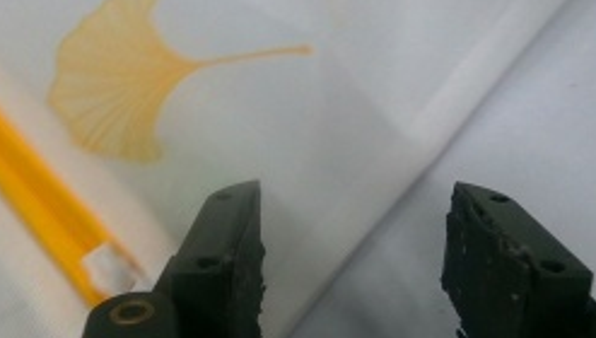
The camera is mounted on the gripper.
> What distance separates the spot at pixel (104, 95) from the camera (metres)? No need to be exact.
The spot at pixel (104, 95) sits about 0.14 m away.
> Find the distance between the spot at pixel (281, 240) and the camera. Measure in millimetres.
It's about 117 mm away.
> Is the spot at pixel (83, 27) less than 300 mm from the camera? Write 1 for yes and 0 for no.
1
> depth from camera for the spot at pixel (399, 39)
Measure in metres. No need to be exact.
0.15 m or so.
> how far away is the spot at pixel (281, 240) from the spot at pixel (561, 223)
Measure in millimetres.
That's roughly 70 mm.
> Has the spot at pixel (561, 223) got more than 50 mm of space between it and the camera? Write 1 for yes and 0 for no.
1
